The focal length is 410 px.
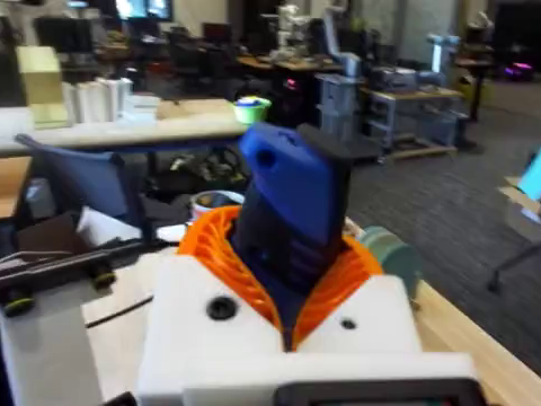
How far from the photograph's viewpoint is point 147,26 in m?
4.38

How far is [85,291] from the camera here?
13.20 inches

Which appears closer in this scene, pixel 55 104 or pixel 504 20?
pixel 55 104

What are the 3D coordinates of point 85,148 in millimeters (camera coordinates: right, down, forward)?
(-829, -245, 1869)

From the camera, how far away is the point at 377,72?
12.913ft

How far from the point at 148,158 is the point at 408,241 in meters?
1.86

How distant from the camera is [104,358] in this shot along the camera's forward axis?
632 millimetres

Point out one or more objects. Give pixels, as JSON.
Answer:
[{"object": "screwdriver", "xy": [290, 214]}]

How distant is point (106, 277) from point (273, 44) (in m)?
4.55

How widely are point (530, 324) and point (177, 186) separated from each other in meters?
2.18

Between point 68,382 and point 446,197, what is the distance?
137.21 inches

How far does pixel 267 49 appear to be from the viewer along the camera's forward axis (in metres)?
4.66

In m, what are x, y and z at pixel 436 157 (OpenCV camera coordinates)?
(1.785, -0.491, 4.371)

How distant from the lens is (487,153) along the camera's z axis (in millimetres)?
4535

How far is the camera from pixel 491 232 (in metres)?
2.85

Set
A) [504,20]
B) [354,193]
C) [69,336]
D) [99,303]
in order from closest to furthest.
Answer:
[69,336] → [99,303] → [354,193] → [504,20]

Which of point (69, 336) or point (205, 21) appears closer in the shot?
point (69, 336)

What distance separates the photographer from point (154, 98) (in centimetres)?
224.1
